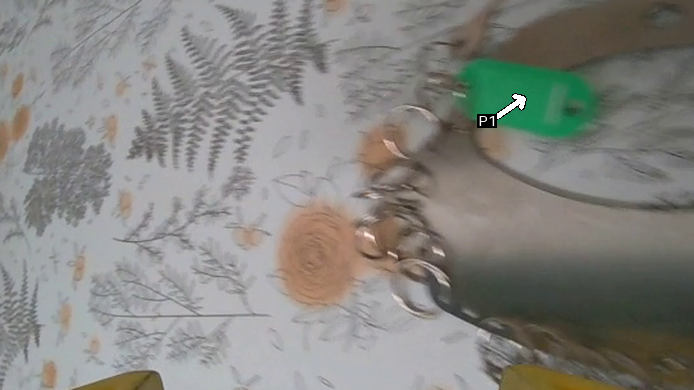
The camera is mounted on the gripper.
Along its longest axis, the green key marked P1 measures 2 inches.
